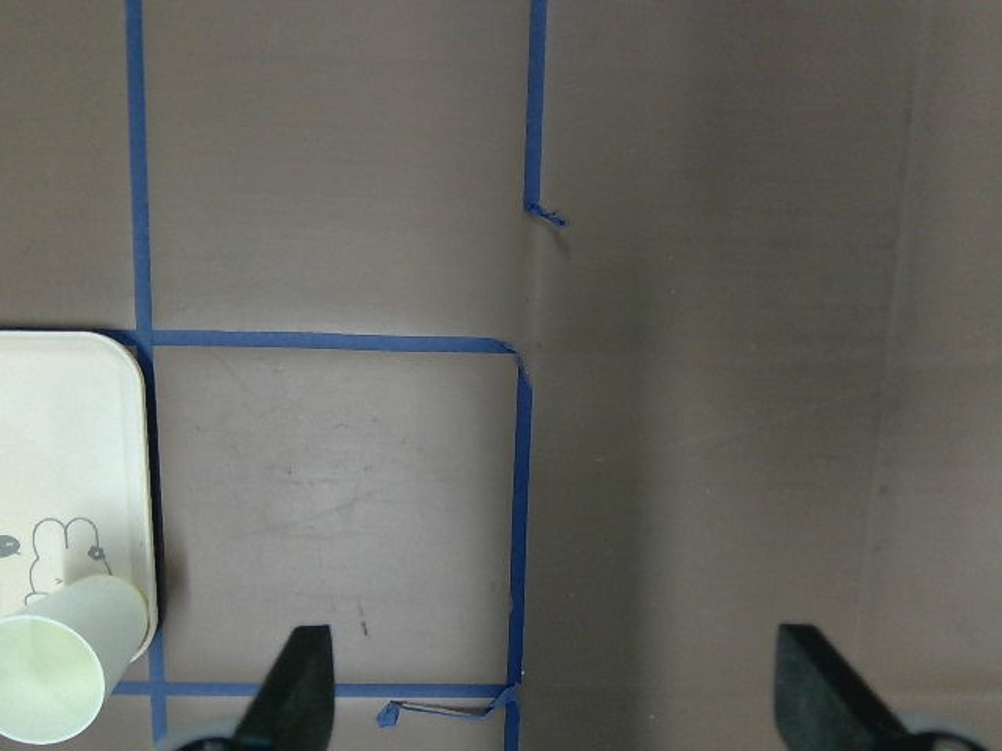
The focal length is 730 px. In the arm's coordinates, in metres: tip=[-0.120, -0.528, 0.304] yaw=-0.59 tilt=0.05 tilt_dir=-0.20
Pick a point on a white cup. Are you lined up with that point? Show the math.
White cup: at (50, 697)
Spot straight below the gripper: (504, 422)
Offset right in the image ≈ -0.275 m
Offset up in the image ≈ -0.152 m
Image right, in the arm's axes = (cos(yaw), sin(yaw)) = (cos(-0.59), sin(-0.59)) = (0.831, -0.556)
Image up, in the arm's axes = (-sin(yaw), cos(yaw)) = (0.556, 0.831)
Move = offset right × image right + offset up × image up = -0.275 × (0.831, -0.556) + (-0.152) × (0.556, 0.831) = (-0.313, 0.027) m
New position = tip + move = (-0.120, -0.528) + (-0.313, 0.027) = (-0.433, -0.501) m
Length of the move = √((-0.313)² + 0.027²) = 0.314 m
Lined up (within 0.02 m)? 0.314 ≥ 0.02, so no
